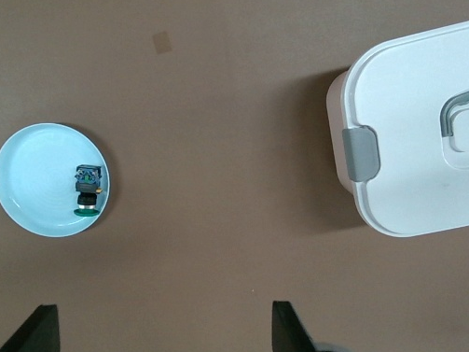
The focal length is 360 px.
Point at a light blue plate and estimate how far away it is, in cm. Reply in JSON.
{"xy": [36, 162], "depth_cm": 57.7}
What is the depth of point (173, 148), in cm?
57.4
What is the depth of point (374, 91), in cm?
40.5
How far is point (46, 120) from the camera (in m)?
0.567
